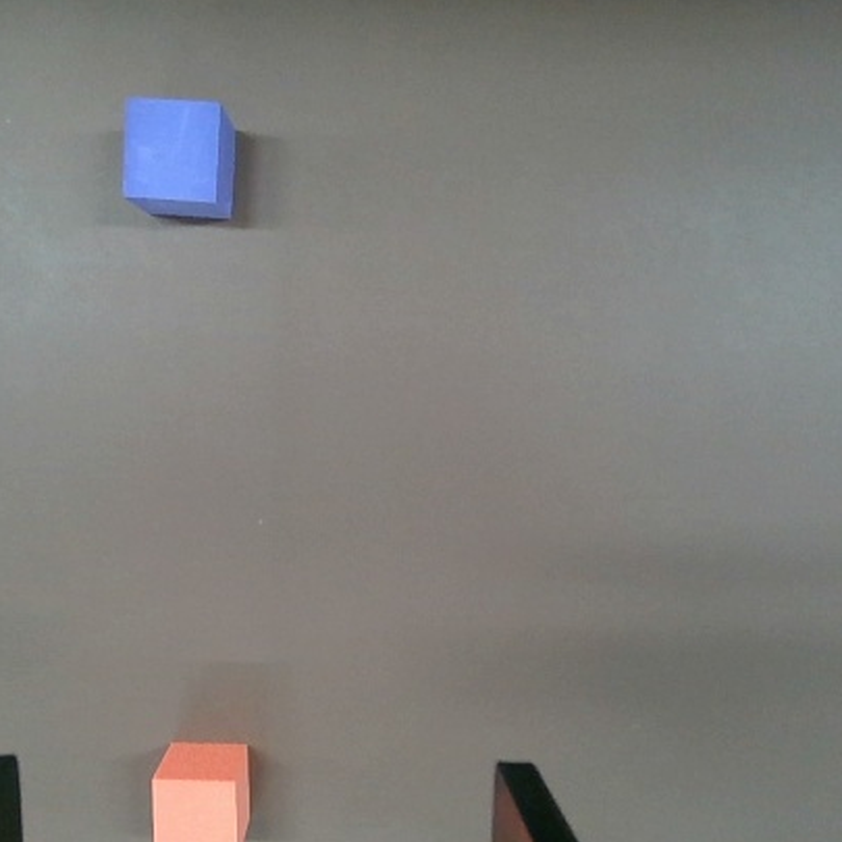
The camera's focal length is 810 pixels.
(1) If you had to nudge the purple block at x=177, y=156 into the gripper's reach, which direction, left or right, in the camera frame would you nudge it?
Solution: right
(2) Which image half, right or left, should the arm drop a lid in so it is on the other side from the orange block at x=202, y=803?
Solution: right
(3) Suppose the image is cut in two down the middle and only the right piece is saved. Is the orange block at x=202, y=803 in the saved piece?
Solution: no
